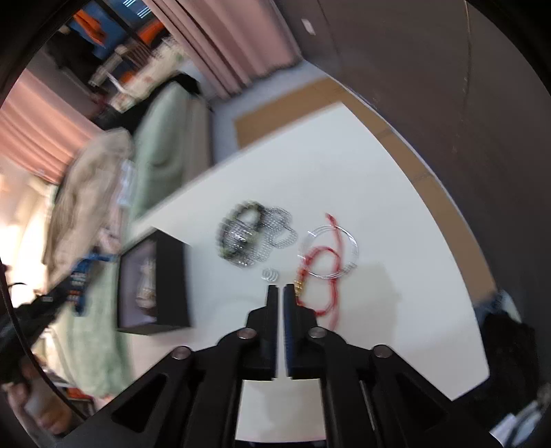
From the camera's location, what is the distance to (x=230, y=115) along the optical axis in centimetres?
124.1

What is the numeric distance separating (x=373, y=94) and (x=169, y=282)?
38.79 inches

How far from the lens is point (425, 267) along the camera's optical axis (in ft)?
0.472

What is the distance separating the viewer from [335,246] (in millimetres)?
187

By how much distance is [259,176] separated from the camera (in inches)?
10.26

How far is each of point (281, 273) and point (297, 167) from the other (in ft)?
0.406

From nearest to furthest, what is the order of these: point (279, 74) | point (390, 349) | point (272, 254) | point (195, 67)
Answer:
1. point (390, 349)
2. point (272, 254)
3. point (195, 67)
4. point (279, 74)

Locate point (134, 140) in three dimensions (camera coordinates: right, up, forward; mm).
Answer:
(-607, 408, 673)

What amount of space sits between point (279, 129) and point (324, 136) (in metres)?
0.849

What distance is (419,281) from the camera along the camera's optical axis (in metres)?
0.143

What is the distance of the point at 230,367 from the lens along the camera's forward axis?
60mm

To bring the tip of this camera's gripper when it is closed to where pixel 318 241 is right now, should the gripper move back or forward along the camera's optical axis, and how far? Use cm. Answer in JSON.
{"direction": "forward", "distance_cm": 6.8}

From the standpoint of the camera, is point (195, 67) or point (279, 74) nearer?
point (195, 67)

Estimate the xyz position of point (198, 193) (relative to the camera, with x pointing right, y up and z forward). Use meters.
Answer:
(-0.121, 0.066, 0.302)

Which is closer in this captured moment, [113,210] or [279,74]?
[113,210]

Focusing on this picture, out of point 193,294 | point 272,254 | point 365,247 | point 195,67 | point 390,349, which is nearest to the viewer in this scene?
point 390,349

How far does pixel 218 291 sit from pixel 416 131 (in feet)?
2.546

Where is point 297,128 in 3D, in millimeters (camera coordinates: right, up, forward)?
(26, 150, 266)

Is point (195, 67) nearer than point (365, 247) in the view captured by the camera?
No

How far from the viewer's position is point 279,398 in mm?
151

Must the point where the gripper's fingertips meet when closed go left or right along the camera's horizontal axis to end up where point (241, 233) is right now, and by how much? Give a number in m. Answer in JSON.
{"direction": "left", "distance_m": 0.042}

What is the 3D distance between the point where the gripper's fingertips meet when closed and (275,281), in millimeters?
71

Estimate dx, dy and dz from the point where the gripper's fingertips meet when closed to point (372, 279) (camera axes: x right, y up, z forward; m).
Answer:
(0.077, 0.001, 0.033)

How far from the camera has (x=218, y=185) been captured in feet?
0.944

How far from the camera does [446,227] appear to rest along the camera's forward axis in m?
0.509

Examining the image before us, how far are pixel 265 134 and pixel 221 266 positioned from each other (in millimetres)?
954

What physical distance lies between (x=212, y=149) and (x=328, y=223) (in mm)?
1160
